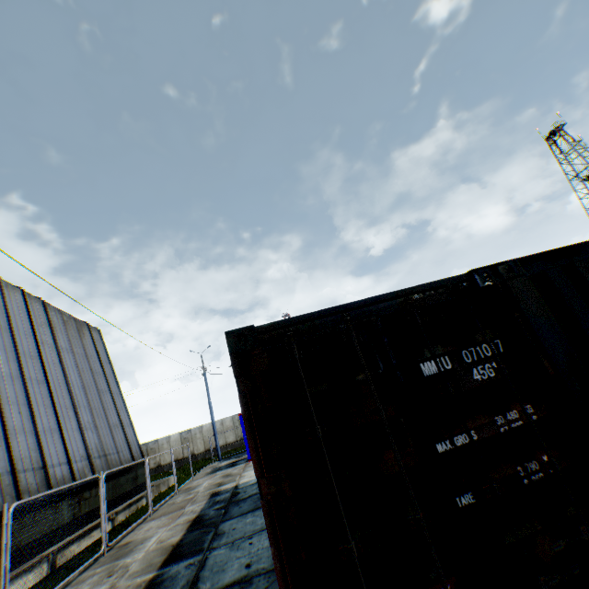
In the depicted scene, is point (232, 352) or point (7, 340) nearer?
point (232, 352)

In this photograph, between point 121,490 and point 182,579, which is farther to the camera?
point 121,490

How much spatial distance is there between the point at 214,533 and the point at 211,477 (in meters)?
11.6

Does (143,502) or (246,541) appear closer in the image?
(246,541)

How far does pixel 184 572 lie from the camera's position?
5816 mm

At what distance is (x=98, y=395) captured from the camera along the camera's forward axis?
663 inches

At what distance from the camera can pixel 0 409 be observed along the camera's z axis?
33.1 ft

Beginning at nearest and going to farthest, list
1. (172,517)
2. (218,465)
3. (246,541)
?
(246,541)
(172,517)
(218,465)

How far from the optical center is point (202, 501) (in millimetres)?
11844

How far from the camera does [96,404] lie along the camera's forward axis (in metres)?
16.2

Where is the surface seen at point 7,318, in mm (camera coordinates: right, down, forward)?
(-12305, 1047, 12641)

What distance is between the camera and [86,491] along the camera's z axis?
12.4 metres

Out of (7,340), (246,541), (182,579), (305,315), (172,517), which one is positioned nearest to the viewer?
(305,315)

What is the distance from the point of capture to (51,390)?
42.7 feet

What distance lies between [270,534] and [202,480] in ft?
61.7

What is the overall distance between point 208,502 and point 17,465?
642 centimetres

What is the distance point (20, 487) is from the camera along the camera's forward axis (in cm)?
934

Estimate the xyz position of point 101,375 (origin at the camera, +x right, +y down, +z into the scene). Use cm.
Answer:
(-1207, 504, 1844)

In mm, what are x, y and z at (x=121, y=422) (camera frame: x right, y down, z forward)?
(-10520, 7786, 17859)

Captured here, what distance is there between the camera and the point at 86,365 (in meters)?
17.1

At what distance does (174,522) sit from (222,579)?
20.3 feet

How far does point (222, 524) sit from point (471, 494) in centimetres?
836

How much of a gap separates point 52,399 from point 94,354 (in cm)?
633
